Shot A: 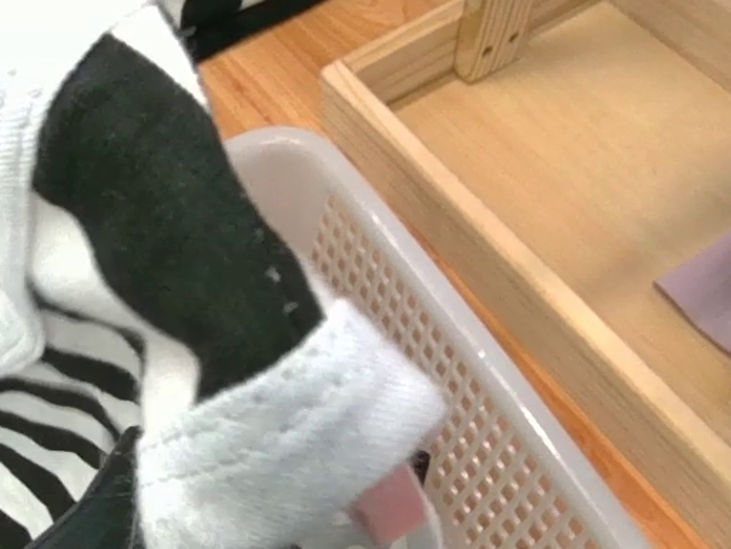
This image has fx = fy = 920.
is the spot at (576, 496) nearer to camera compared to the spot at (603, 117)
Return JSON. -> {"value": true}
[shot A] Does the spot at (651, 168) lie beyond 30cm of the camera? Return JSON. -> {"value": true}
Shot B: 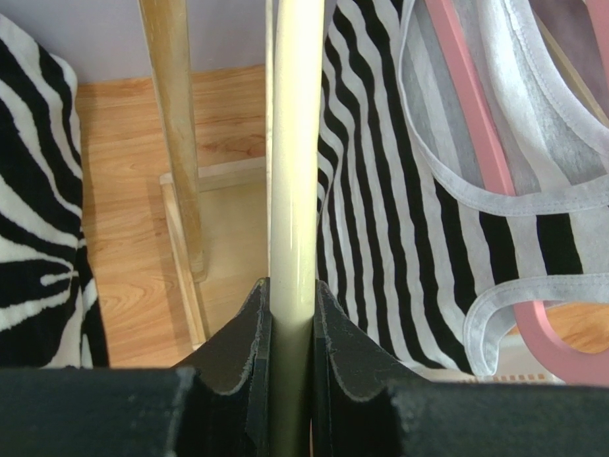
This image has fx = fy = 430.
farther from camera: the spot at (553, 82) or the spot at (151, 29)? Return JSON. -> {"value": "spot at (553, 82)"}
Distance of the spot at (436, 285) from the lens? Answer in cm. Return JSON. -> {"value_cm": 30.4}
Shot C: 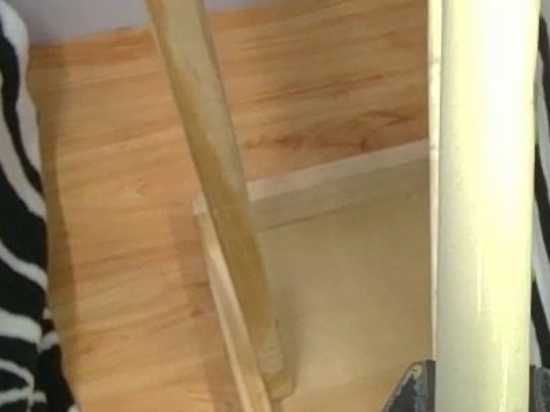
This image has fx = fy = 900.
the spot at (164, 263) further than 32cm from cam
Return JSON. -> {"value": true}
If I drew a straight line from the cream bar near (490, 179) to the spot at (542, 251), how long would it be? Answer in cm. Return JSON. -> {"value_cm": 38.4}
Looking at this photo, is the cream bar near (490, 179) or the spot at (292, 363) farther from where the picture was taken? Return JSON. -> {"value": "spot at (292, 363)"}
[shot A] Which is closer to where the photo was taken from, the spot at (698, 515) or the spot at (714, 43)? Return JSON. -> {"value": "spot at (698, 515)"}
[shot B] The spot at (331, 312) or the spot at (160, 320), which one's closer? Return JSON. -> {"value": "spot at (331, 312)"}
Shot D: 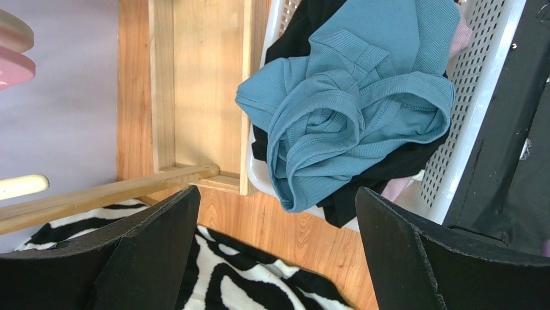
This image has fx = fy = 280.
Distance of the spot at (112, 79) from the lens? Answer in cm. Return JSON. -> {"value_cm": 67.7}
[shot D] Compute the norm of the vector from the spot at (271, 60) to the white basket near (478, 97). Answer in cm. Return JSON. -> {"value_cm": 23.1}
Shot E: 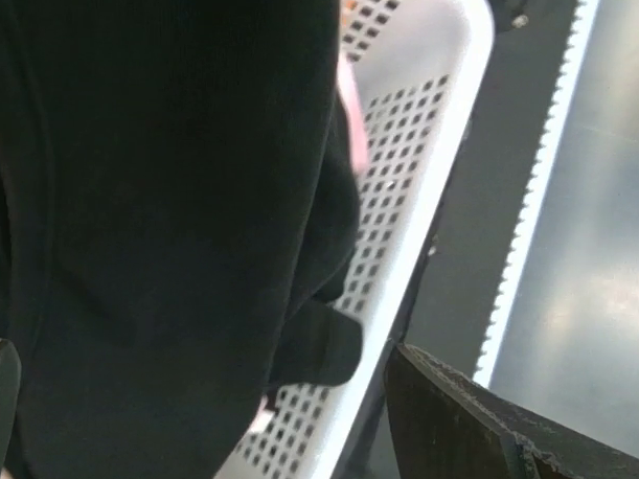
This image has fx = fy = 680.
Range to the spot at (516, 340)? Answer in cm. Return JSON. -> {"value_cm": 49.4}
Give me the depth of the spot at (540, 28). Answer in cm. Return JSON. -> {"value_cm": 52.0}
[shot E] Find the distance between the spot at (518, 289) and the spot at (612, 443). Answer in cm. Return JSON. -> {"value_cm": 12.9}
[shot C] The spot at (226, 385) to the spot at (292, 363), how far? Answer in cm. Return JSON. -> {"value_cm": 4.6}
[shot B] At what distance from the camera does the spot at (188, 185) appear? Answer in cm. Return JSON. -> {"value_cm": 28.9}
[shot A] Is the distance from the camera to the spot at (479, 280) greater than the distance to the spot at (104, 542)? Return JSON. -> {"value": true}
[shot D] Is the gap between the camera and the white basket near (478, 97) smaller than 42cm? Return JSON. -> {"value": true}
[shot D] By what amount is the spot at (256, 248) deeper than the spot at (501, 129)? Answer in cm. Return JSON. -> {"value_cm": 20.4}
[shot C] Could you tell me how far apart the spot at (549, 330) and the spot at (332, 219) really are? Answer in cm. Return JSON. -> {"value_cm": 23.8}
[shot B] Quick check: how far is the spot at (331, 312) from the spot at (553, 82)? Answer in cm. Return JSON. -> {"value_cm": 18.9}
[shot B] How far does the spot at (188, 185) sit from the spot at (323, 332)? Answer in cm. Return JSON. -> {"value_cm": 21.8}
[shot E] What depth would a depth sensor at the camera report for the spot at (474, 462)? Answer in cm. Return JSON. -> {"value_cm": 10.4}
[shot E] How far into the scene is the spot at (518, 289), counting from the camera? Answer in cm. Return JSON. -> {"value_cm": 49.8}
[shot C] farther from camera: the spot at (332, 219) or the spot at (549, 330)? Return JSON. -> {"value": "spot at (332, 219)"}
